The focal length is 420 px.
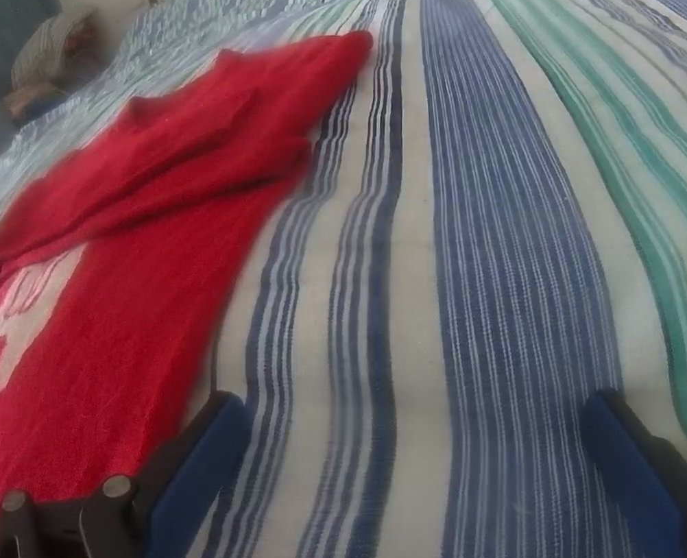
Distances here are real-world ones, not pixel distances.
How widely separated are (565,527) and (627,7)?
0.35 metres

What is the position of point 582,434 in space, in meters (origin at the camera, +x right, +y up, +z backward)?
(0.054, -0.037, -0.082)

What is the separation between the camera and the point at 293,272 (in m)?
0.15

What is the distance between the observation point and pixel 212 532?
0.10m

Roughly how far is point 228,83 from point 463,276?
292 mm

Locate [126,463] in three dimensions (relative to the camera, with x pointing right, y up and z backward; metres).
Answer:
(-0.069, -0.055, -0.109)

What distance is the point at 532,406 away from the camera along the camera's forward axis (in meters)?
0.09

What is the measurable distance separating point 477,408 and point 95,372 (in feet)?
0.46

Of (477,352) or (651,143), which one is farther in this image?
(651,143)

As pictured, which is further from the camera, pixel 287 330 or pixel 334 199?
pixel 334 199

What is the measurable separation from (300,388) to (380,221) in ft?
0.23

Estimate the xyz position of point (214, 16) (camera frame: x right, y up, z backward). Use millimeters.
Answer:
(-451, 833, -1131)

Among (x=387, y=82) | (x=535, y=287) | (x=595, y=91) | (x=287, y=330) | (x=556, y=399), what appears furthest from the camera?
(x=387, y=82)

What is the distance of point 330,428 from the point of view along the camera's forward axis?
106mm

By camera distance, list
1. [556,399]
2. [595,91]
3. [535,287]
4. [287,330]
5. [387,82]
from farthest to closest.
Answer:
[387,82] > [595,91] > [287,330] > [535,287] > [556,399]

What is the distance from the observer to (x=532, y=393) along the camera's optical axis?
0.306 ft

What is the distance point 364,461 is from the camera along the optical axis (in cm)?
9.7

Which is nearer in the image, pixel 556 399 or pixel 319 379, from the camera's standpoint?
pixel 556 399

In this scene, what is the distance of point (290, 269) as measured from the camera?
0.497ft

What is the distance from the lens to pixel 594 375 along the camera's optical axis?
0.09m

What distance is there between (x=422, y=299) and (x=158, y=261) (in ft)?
0.40

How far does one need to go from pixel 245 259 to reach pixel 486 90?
0.15m

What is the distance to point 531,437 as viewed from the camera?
86 millimetres
